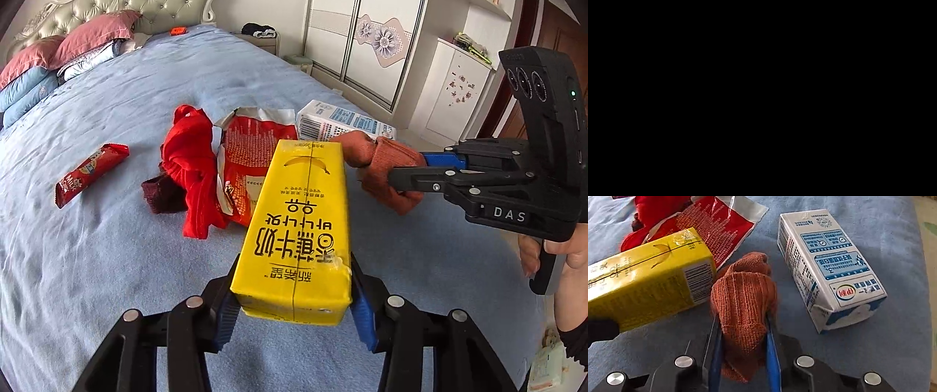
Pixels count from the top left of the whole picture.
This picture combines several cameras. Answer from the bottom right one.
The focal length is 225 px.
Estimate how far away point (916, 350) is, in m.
0.139
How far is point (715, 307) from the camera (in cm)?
11.7
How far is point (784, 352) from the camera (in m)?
0.087
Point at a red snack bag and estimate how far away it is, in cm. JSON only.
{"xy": [721, 231], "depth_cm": 20.5}
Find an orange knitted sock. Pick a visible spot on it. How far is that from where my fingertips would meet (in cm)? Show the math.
Where the fingertips would meet: pixel (742, 326), depth ≈ 12.9 cm
Orange knitted sock: pixel (746, 307), depth ≈ 11.0 cm
Ahead = object depth - fingertip depth = 11.0 - 12.9 = -1.9 cm
Right of the fingertips ≈ 0.2 cm
Down from the fingertips ≈ -1.5 cm
Total distance = sqrt(ahead^2 + right^2 + down^2) = sqrt((-1.9)^2 + 0.2^2 + (-1.5)^2) = 2.4 cm
